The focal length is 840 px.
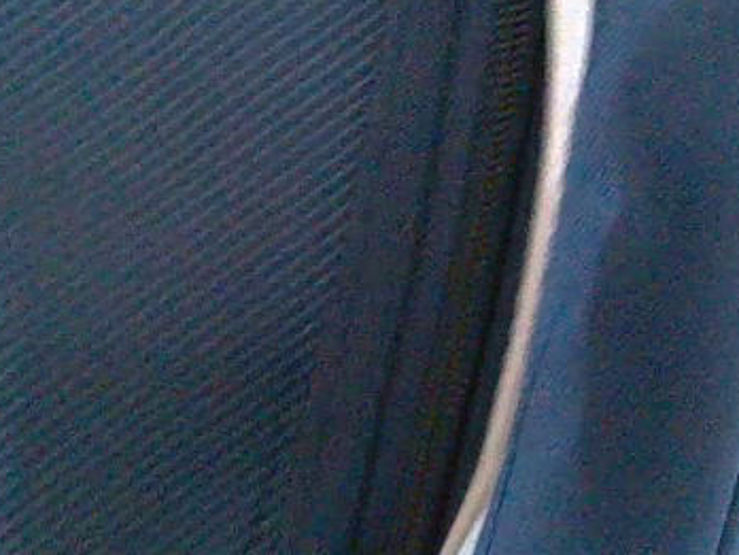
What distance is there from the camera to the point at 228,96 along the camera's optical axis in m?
0.109

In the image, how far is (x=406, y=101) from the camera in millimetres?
110

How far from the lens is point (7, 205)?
107 mm

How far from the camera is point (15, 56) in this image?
0.107 m

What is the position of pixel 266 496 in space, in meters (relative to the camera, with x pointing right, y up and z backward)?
(-0.014, -0.030, -0.113)

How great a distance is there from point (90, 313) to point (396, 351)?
0.041 m

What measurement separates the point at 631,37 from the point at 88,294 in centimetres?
7.9

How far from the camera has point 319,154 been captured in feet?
0.361

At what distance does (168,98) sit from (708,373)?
0.257ft

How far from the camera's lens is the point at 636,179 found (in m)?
0.113

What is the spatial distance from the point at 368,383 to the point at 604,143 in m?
0.044

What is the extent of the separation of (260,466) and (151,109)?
0.050 metres

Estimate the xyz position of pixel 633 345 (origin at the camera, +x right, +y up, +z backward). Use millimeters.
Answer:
(35, -9, -113)

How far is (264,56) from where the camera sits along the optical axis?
0.359ft

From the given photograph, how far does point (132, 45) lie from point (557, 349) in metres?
0.069

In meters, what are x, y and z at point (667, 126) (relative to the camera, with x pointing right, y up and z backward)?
(0.039, 0.020, -0.111)

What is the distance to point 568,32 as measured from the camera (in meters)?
0.105

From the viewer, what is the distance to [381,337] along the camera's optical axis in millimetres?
112
